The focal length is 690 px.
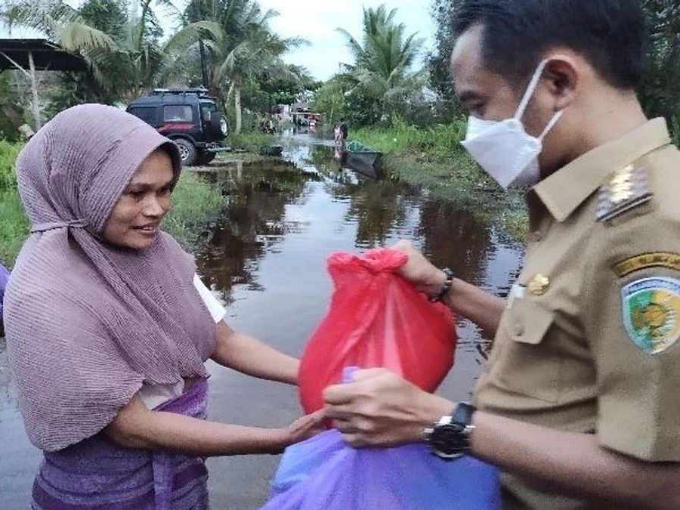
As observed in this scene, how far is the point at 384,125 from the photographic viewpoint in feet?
94.0

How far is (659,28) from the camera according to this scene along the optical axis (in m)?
8.19

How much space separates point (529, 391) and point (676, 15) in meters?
8.46

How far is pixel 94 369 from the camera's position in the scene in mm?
1440

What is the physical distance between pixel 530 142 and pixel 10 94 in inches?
826

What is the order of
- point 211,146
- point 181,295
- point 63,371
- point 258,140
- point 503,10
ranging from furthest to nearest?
1. point 258,140
2. point 211,146
3. point 181,295
4. point 63,371
5. point 503,10

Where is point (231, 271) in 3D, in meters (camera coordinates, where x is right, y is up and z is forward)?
(-1.11, -0.17, 7.10)

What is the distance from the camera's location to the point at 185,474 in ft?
5.70

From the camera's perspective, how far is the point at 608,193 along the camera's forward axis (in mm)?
965

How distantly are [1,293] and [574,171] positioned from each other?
54.4 inches

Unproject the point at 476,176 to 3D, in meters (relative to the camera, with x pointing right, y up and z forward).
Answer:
(3.10, 1.78, 15.64)

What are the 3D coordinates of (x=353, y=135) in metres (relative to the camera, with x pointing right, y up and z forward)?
(0.62, 5.22, 30.26)

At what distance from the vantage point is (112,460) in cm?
161

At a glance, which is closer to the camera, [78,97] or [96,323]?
[96,323]

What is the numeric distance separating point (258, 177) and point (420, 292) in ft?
50.9

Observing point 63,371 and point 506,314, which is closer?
point 506,314

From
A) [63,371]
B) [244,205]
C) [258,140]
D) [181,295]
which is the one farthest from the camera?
[258,140]

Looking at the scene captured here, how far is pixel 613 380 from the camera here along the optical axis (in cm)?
91

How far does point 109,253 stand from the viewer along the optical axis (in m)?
1.61

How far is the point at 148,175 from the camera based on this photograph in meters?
1.62

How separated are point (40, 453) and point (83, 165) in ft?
7.77

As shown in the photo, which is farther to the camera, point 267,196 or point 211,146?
point 211,146

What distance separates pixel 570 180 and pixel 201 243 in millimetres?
7486
